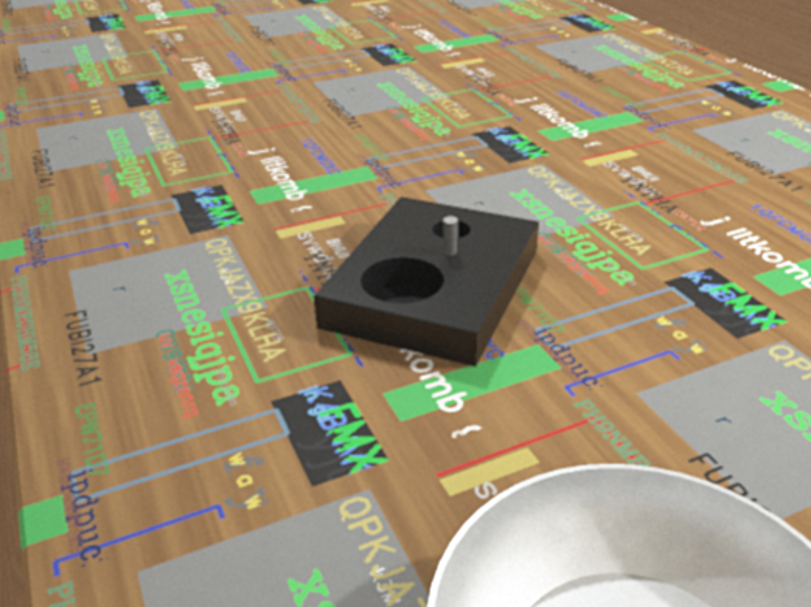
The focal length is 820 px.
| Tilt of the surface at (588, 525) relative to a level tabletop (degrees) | 44 |
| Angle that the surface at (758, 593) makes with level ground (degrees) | 39 |
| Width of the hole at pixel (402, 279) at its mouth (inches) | 1.4 |
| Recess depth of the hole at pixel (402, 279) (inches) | 0.6 |
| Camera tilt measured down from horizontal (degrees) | 35 |
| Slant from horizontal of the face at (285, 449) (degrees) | 0 |
